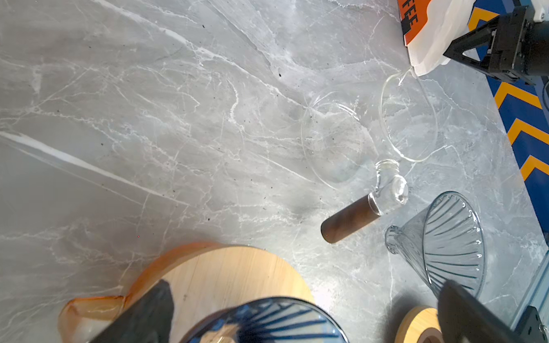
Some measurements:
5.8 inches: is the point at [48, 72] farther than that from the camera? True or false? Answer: True
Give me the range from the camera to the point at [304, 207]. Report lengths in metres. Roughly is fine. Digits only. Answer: 0.30
